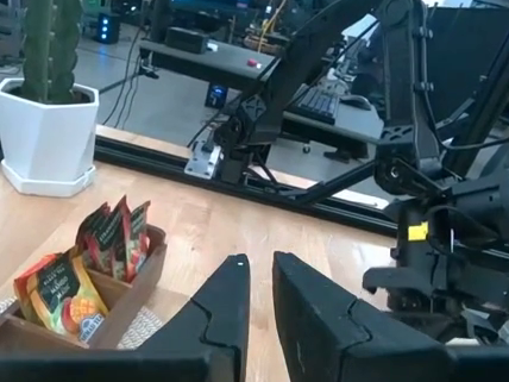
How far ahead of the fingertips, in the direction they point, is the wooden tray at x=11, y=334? That'd be 13.9 cm.
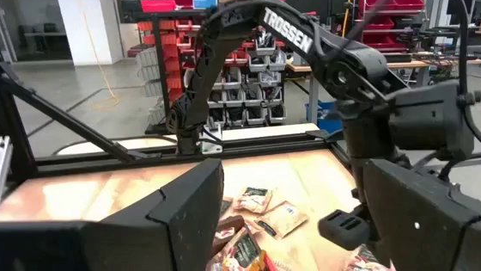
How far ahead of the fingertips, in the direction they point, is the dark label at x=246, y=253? That'd be 17.7 cm.
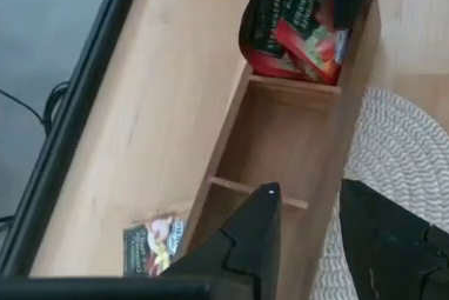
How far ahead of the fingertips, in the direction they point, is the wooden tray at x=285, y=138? That'd be 17.8 cm.
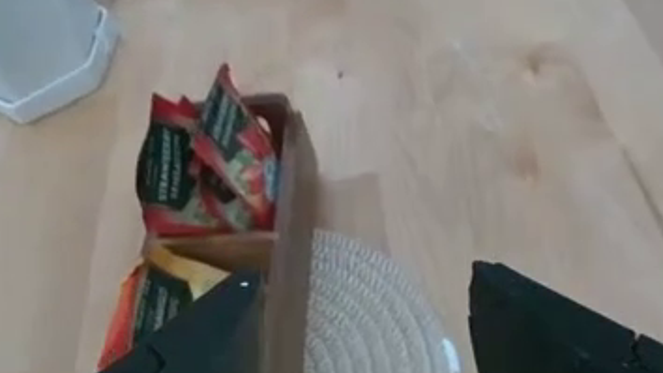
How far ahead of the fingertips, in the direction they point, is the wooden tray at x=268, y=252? That'd be 17.7 cm.
